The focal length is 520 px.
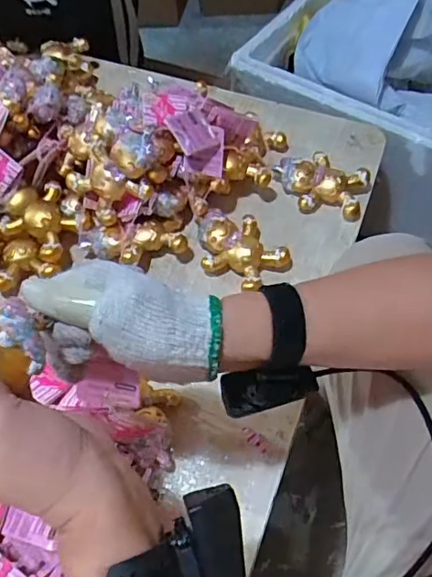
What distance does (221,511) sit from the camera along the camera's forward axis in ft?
0.96

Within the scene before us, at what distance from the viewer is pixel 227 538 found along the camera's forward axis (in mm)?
290

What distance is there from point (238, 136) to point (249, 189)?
66mm

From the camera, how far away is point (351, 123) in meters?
0.74

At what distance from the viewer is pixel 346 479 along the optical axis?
453 mm

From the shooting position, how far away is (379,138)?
0.72 m

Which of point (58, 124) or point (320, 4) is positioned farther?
point (320, 4)

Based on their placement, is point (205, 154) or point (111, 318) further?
point (205, 154)

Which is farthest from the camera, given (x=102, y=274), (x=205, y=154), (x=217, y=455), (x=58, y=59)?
(x=58, y=59)

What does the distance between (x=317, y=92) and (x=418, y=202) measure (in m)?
0.23

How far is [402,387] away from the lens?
39.9cm

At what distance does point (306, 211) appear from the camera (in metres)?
0.64

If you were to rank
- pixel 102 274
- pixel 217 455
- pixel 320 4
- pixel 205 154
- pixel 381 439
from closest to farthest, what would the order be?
pixel 102 274
pixel 381 439
pixel 217 455
pixel 205 154
pixel 320 4

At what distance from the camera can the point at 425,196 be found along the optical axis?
790mm

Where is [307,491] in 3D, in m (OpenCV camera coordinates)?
(0.205, 0.457, 1.141)

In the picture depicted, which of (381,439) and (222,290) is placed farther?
(222,290)

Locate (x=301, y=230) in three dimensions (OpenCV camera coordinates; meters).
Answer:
(0.107, -0.072, 0.640)

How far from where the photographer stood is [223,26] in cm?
216.4

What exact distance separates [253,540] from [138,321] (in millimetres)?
264

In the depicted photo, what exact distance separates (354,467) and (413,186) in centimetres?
50.2

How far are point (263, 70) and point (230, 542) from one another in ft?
2.36

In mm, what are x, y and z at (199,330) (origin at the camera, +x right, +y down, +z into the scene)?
(-10, 25, 312)

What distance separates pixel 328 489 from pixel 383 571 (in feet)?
2.48
